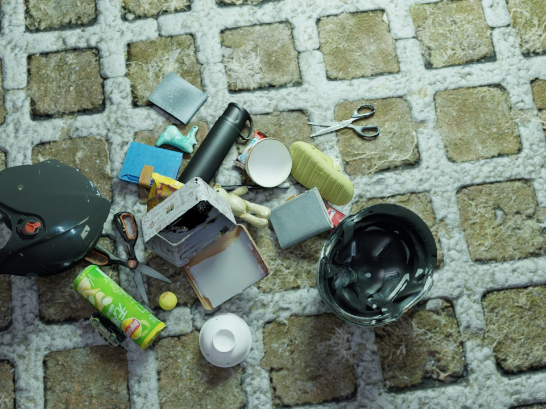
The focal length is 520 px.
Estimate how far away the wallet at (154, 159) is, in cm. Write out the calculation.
Edge pixels: (123, 160), (178, 173)
True size across the view ~ 13.3 cm
Size in the image = sqrt((178 - 123)**2 + (173 - 160)**2) = 57 px
Distance from the camera = focal length * true size / size in the image = 520 * 13.3 / 57 = 121.3 cm
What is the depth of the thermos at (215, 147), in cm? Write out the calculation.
Edge pixels: (242, 106), (185, 183)
True size across the view ~ 22.6 cm
Size in the image = sqrt((242 - 185)**2 + (183 - 106)**2) = 96 px
Distance from the camera = focal length * true size / size in the image = 520 * 22.6 / 96 = 122.4 cm
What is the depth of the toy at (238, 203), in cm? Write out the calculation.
Edge pixels: (216, 183), (264, 228)
True size across the view ~ 15.1 cm
Size in the image = sqrt((264 - 216)**2 + (228 - 183)**2) = 66 px
Distance from the camera = focal length * true size / size in the image = 520 * 15.1 / 66 = 119.0 cm
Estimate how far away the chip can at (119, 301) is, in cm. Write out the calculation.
Edge pixels: (79, 273), (156, 338)
True size across the view ~ 22.1 cm
Size in the image = sqrt((156 - 79)**2 + (338 - 273)**2) = 101 px
Distance from the camera = focal length * true size / size in the image = 520 * 22.1 / 101 = 113.8 cm
